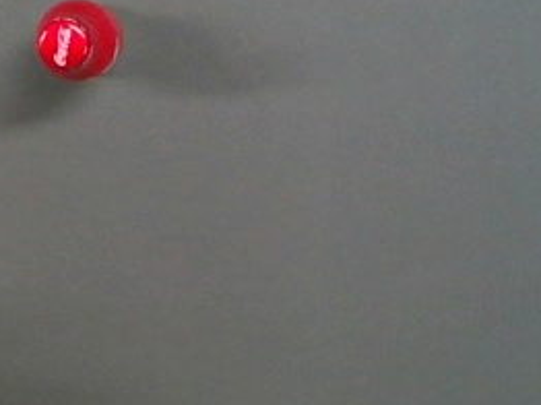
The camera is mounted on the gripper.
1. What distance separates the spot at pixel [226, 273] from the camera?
I'd estimate 64.4 cm.
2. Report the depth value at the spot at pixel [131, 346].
The depth is 64.1 cm.
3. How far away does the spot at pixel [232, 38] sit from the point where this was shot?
The camera is 60.9 cm from the spot at pixel [232, 38].
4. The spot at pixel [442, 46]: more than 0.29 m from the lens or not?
yes
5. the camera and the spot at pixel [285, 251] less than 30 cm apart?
no
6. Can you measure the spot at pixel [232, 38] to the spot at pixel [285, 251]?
roughly 17.3 cm
